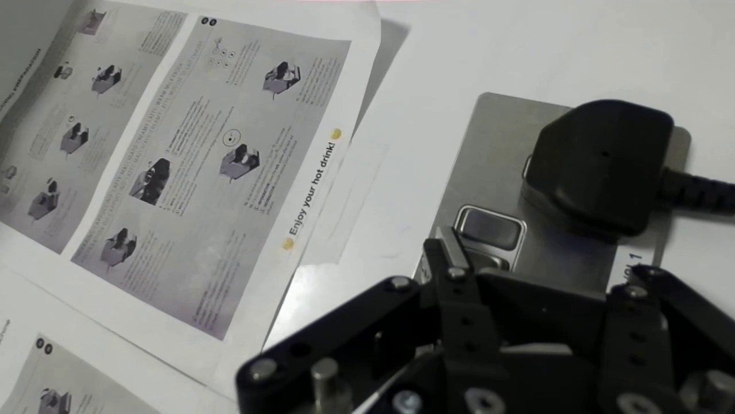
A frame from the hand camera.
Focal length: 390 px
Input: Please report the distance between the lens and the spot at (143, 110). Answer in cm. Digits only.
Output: 25
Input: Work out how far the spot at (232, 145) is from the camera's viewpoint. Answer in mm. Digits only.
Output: 226
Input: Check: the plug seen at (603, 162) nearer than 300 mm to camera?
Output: Yes.
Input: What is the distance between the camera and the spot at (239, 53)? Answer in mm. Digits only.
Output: 245
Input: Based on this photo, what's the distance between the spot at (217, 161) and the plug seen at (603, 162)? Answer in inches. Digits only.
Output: 7
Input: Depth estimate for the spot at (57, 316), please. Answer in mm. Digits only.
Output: 225
